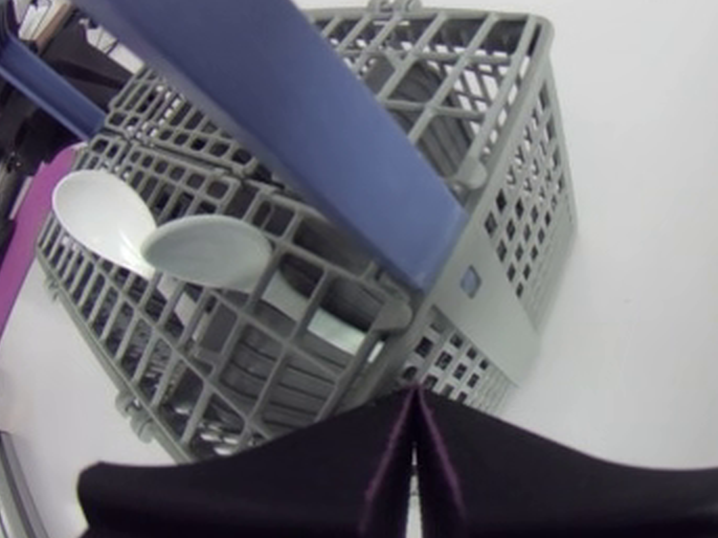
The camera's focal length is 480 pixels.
How much greater is the camera distance to the point at (645, 86) than to the basket near (396, 254)?
A) 11.6 cm
B) 16.7 cm
C) 23.9 cm
D) 8.1 cm
A
From the camera, how far is the point at (564, 335)?
A) 32.8 cm
B) 10.7 cm
C) 18.7 cm
D) 6.1 cm
C
Is the point at (65, 36) further away from the camera than the point at (587, 256)?
A) Yes
B) No
A
Along the viewing direction, how far away is the point at (294, 93)?
A) 3.6 cm
B) 0.9 cm
C) 7.3 cm
D) 1.8 cm
C
